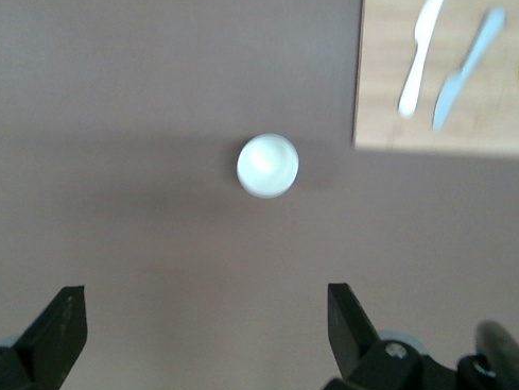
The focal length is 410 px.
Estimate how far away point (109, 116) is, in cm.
61.8
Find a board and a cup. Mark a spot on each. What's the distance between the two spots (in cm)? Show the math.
Board: pixel (464, 58), depth ≈ 55.5 cm
Cup: pixel (269, 164), depth ≈ 56.0 cm
Difference across the image ≈ 30.2 cm
Depth difference = 56.0 − 55.5 = 0.5 cm
Total distance = √(difference across the image² + depth difference²) = √(30.2² + 0.5²) = 30.2 cm
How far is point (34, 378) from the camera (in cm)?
11.5
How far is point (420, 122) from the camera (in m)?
0.571
